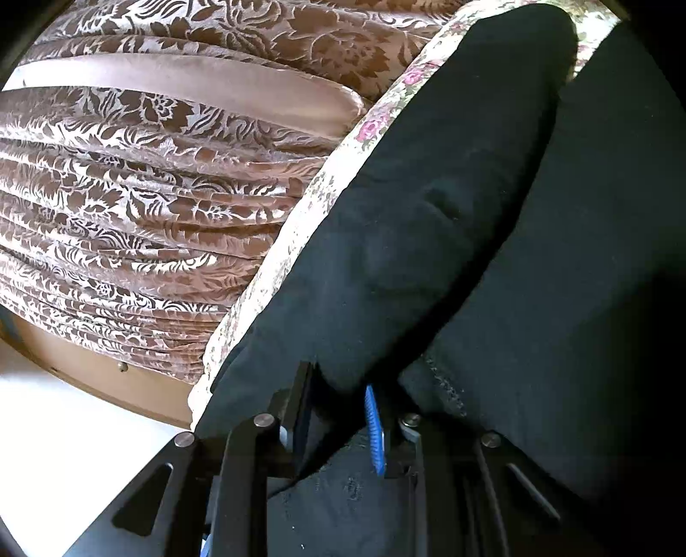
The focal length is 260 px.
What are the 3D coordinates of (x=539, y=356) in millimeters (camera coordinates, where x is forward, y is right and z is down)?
(67, 67, 19)

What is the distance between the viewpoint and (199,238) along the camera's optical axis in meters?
0.51

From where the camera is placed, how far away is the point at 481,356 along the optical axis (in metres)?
0.08

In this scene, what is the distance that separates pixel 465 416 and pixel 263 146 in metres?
0.52

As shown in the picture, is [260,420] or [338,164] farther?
[338,164]

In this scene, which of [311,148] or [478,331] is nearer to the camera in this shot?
[478,331]

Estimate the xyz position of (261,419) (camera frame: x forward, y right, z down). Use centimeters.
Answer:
(7.5, -2.4, 3.9)

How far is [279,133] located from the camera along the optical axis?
1.369 ft

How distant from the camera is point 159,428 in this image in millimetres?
1417

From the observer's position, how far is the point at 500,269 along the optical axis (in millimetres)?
89

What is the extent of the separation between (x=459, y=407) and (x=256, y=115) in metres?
0.44

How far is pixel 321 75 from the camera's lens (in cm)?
31.3

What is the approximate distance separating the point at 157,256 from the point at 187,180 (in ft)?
0.69

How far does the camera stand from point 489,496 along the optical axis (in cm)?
4.5

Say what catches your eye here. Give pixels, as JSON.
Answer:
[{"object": "pants", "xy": [429, 235]}]

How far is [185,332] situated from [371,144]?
2.525 ft

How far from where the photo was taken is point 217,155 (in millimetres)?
358

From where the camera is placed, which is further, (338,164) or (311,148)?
(311,148)
